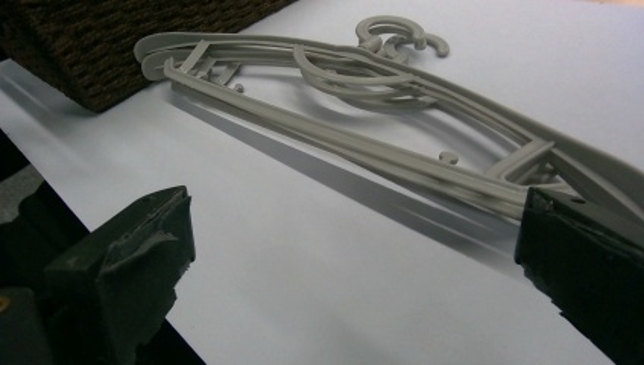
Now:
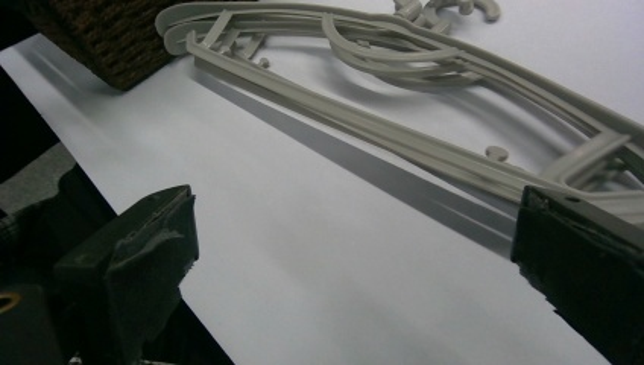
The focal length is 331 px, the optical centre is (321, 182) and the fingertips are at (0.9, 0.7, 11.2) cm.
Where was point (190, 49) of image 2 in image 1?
[168, 73]
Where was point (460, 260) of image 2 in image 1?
[423, 258]
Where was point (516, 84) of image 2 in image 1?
[463, 104]
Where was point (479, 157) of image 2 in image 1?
[435, 161]
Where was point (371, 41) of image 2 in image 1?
[338, 70]
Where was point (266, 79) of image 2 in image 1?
[241, 100]
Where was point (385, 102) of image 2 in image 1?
[351, 122]
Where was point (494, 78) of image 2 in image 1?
[445, 100]
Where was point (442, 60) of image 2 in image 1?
[400, 84]
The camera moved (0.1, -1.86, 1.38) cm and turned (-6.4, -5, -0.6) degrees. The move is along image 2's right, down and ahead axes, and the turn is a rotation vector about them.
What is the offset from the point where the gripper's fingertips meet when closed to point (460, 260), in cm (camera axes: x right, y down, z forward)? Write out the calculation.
In image 1: (423, 258)
Lens distortion: small
With the camera's turn undone = (423, 258) rotated by (6.4, 5, 0.6) degrees = (453, 223)
Shift in y = 223 - 260 = -37 px
Pixels from centre = 223 - 182 = 41 px
Depth = (focal length * move down - pixels from centre * move ahead) / shift = (331 * (-1.86) - 41 * 1.38) / (-37) = (-615.66 - 56.58) / (-37) = -672.24 / (-37) = 18.2 cm
Right of the camera = (x - centre x) * depth / focal length = (460 - 321) * 18.2 / 331 = 7.6 cm
Down from the camera = (y - centre y) * depth / focal length = (260 - 182) * 18.2 / 331 = 4.3 cm
Offset = (right, down, depth) - fingertips = (7.6, 4.3, 18.2) - (0.9, 0.7, 11.2) = (6.7, 3.6, 7.0) cm
Between the fingers? no
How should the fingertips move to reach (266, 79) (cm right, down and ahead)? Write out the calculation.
In image 1: (241, 100)
Lens distortion: small
With the camera's turn undone = (241, 100) rotated by (6.4, 5, 0.6) degrees = (270, 61)
Shift in y = 61 - 79 = -18 px
Pixels from centre = 61 - 182 = -121 px
Depth = (focal length * move down - pixels from centre * move ahead) / shift = (331 * (-1.86) - (-121) * 1.38) / (-18) = (-615.66 - (-166.98)) / (-18) = -448.68 / (-18) = 24.9 cm
Right of the camera = (x - centre x) * depth / focal length = (266 - 321) * 24.9 / 331 = -4.1 cm
Down from the camera = (y - centre y) * depth / focal length = (79 - 182) * 24.9 / 331 = -7.7 cm
Offset = (right, down, depth) - fingertips = (-4.1, -7.7, 24.9) - (0.9, 0.7, 11.2) = (-5.0, -8.4, 13.7) cm
Between the fingers? no
